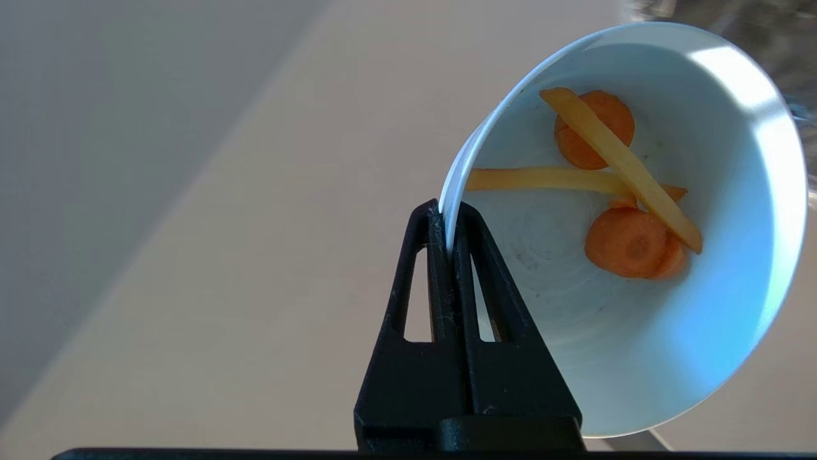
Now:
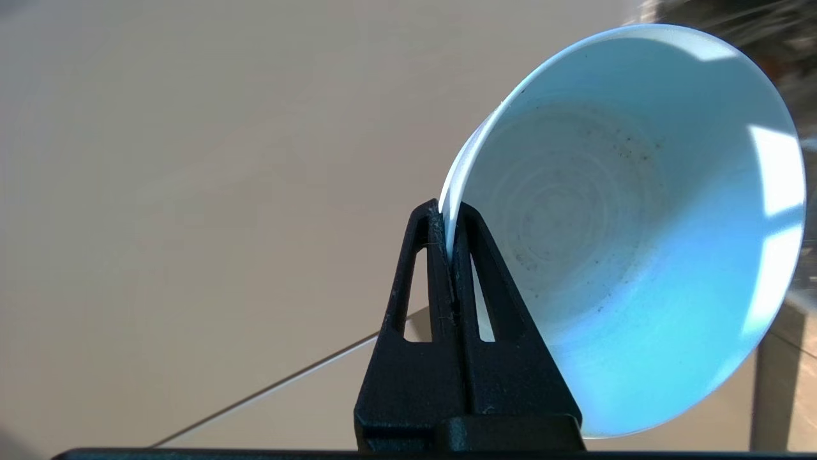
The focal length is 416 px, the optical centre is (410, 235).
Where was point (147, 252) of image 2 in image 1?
[285, 386]
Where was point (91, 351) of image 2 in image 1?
out of view
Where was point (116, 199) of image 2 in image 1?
[249, 351]
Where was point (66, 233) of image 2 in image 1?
[222, 391]
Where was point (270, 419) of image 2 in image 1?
out of view
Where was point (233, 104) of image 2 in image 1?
[310, 242]
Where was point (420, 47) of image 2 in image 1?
[445, 129]
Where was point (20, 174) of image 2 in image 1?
[180, 357]
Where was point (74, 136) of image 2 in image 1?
[206, 314]
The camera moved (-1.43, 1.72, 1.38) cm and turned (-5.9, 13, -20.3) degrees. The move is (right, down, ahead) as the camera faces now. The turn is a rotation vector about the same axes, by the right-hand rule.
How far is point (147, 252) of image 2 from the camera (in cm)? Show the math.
Same point in image 1: (285, 386)
Lens distortion: small
Corrected for the turn = (285, 386) rotated by (5.9, -13, 20.3) degrees = (136, 280)
Parallax in y = 280 - 252 = 28 px
Pixels from centre = 280 - 235 = 45 px
Depth = (focal length * move down - pixels from centre * move ahead) / parallax = (416 * 1.72 - 45 * 1.38) / 28 = (715.52 - 62.1) / 28 = 653.42 / 28 = 23.3 cm
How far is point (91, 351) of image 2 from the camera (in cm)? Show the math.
Same point in image 1: out of view, so can't triangulate
Depth ≈ 24.6 cm
